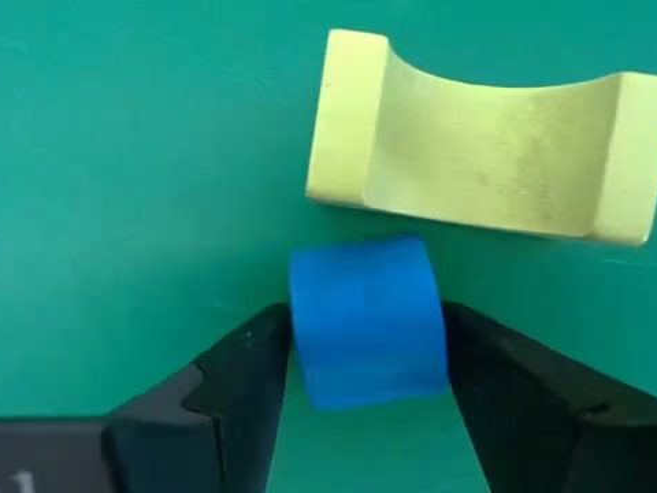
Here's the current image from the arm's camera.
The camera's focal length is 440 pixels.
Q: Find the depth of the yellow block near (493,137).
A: Close to 90 millimetres.
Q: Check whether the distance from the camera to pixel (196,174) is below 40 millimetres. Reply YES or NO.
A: NO
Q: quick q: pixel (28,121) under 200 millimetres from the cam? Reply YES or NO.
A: YES
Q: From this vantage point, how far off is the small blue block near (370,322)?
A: Estimated at 82 millimetres.
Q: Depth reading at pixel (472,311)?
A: 96 millimetres from the camera.
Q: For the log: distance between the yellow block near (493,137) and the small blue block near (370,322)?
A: approx 45 millimetres
